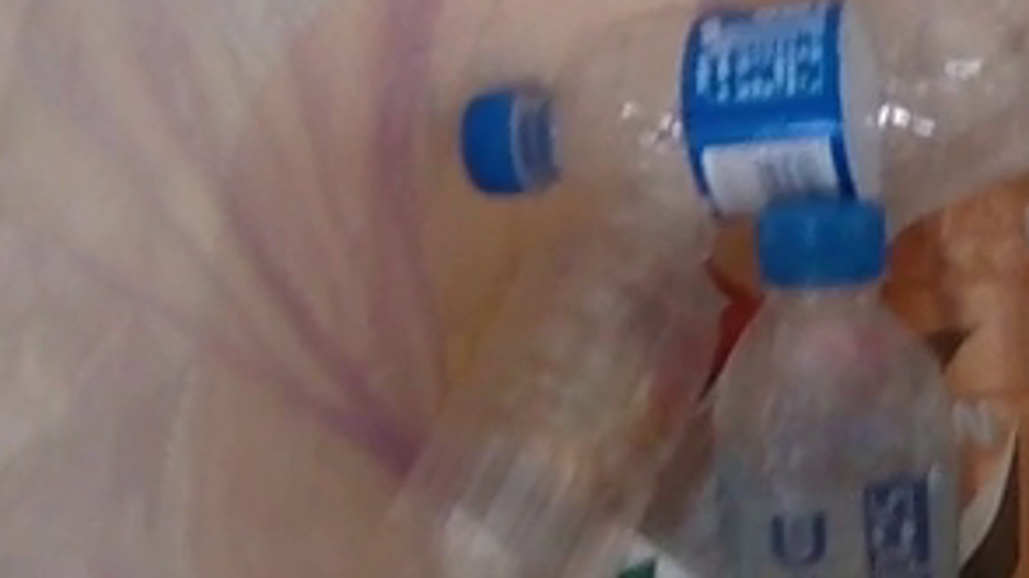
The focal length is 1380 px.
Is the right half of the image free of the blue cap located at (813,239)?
No.

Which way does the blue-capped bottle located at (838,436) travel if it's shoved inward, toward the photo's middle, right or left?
Left.

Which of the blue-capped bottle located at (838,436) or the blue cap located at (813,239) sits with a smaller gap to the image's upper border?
The blue cap.

